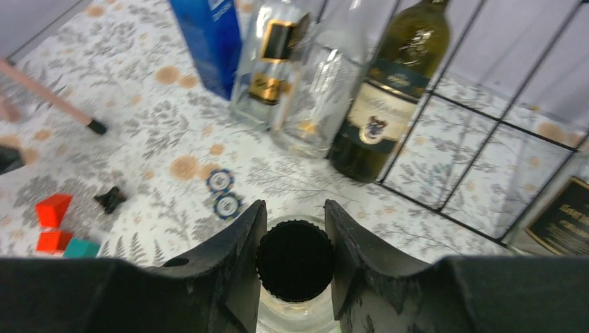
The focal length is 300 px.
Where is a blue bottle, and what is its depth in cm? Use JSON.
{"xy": [205, 16], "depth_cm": 34.9}
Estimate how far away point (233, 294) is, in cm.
7.7
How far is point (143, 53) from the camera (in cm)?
53.1
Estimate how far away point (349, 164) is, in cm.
38.7
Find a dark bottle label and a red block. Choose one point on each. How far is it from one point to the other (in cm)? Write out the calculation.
Dark bottle label: pixel (393, 86), depth ≈ 33.7 cm
Red block: pixel (52, 207), depth ≈ 39.3 cm
Offset in the image plane ≈ 45.5 cm
Depth offset = 39.3 - 33.7 = 5.6 cm
Distance = √(offset in the image plane² + depth offset²) = √(45.5² + 5.6²) = 45.8 cm
